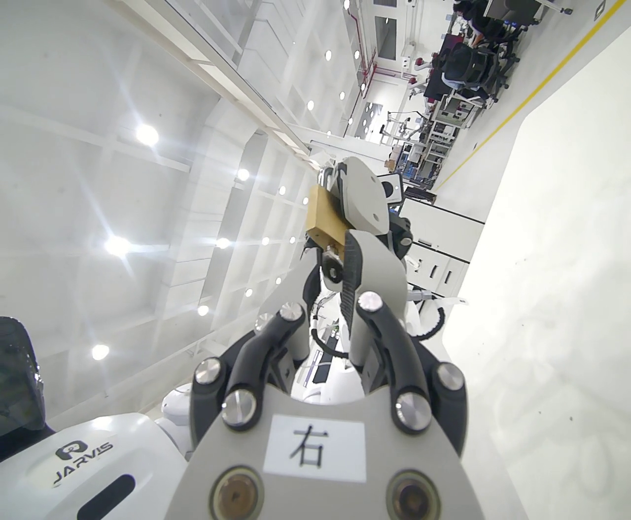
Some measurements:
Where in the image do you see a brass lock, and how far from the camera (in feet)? (323, 216), 0.4 ft
